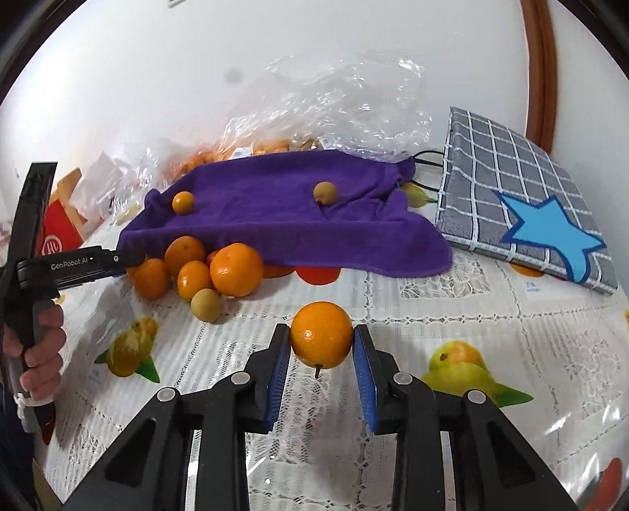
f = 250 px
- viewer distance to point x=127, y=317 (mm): 186
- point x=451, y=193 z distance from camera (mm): 250
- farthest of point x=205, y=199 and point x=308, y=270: point x=205, y=199
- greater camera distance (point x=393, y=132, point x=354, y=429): point x=393, y=132
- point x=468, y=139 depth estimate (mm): 287
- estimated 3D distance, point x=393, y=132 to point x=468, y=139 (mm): 115
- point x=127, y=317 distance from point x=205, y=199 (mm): 216
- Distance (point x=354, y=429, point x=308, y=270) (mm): 133
